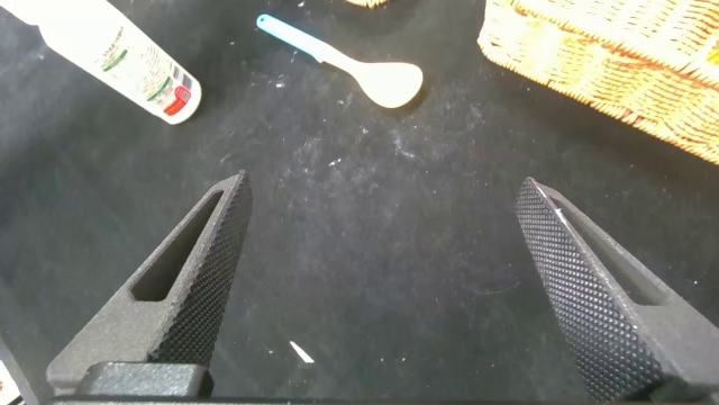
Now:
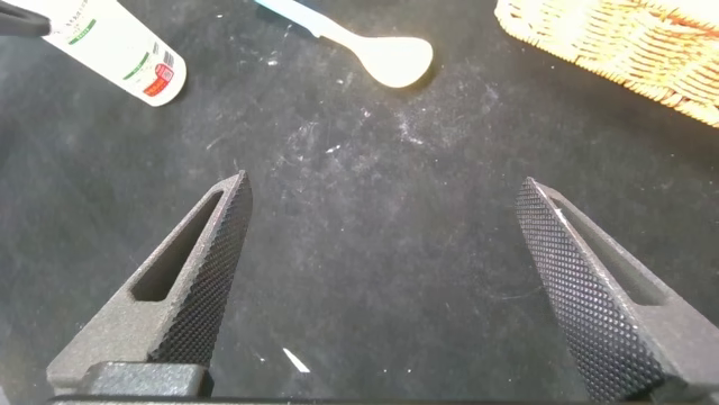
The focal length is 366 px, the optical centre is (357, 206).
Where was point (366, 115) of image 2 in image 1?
[364, 132]
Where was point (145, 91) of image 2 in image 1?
[165, 111]
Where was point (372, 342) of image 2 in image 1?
[370, 334]
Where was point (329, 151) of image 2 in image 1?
[331, 164]
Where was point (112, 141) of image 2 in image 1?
[133, 156]
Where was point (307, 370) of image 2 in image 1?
[311, 361]
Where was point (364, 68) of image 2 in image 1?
[362, 90]
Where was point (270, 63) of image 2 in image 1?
[278, 85]
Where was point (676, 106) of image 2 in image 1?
[634, 123]
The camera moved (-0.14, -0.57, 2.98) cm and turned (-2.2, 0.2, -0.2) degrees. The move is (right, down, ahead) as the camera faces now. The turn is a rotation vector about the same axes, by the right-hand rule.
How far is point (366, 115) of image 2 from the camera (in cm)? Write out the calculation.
Same point in image 1: (364, 132)
Lens distortion: small
With the camera's turn undone = (364, 132) rotated by (2.2, -0.2, 0.2) degrees = (363, 117)
Parallax in x = 363 - 366 = -3 px, too small to triangulate
Depth by eye ≈ 27.1 cm
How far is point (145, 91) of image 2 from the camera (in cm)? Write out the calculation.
Same point in image 1: (165, 111)
Lens distortion: small
With the camera's turn undone = (165, 111) rotated by (2.2, -0.2, 0.2) degrees = (162, 95)
Parallax in x = 162 - 145 = 17 px
Pixels from centre = 162 - 357 = -195 px
Depth = (focal length · move right - pixels from centre · move ahead) / parallax = (366 · (-0.14) - (-195) · 2.98) / 17 = (-51.24 - (-581.1)) / 17 = 529.86 / 17 = 31.2 cm
